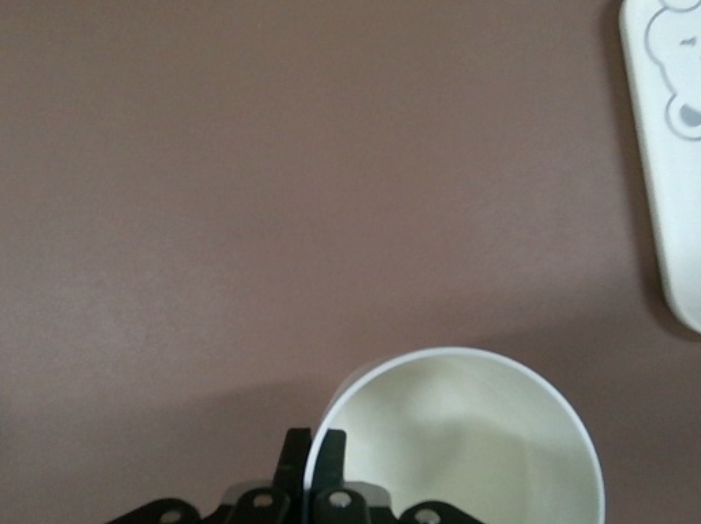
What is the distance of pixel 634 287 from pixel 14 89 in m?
0.378

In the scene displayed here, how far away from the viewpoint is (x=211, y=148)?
30.8cm

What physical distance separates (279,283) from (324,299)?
0.089 feet

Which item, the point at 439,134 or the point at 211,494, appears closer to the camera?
the point at 211,494

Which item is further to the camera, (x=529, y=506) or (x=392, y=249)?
(x=392, y=249)

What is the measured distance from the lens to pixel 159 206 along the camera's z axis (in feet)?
0.995

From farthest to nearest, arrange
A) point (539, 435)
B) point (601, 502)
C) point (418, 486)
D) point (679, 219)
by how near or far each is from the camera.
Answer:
1. point (679, 219)
2. point (418, 486)
3. point (539, 435)
4. point (601, 502)

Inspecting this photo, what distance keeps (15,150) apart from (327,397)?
0.750 ft

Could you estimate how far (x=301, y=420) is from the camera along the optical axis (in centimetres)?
29.4

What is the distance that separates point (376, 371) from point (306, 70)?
219mm

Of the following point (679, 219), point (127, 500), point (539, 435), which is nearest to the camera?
point (539, 435)

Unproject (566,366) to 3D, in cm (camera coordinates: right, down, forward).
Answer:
(12.3, 6.0, 30.1)

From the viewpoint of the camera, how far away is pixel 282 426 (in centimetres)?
29.3

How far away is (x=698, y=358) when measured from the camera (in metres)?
0.304

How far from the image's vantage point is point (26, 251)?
11.76 inches

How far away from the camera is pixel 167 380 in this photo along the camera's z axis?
0.964ft

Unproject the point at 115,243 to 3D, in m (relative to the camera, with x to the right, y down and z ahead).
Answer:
(-0.134, -0.010, 0.301)

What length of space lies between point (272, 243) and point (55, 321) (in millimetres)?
130

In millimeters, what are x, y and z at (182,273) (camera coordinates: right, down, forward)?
(-95, 7, 300)

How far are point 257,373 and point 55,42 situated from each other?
22.6 cm

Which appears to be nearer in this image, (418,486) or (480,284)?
(418,486)

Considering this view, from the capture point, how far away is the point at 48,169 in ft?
0.996

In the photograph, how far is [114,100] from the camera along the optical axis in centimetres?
30.9
